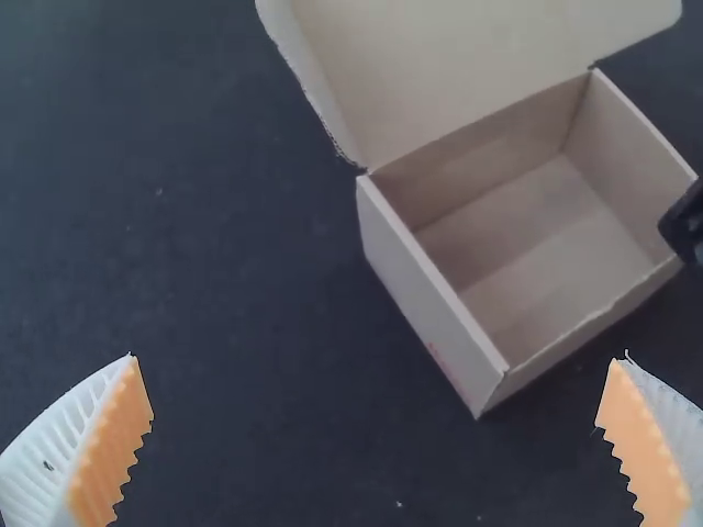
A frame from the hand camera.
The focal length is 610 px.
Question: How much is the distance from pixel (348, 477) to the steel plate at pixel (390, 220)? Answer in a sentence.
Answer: I don't see any steel plate in this image.

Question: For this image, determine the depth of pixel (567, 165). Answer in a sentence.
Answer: Pixel (567, 165) has a depth from the camera of 422 mm.

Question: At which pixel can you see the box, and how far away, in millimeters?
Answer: (439, 298), 289 mm

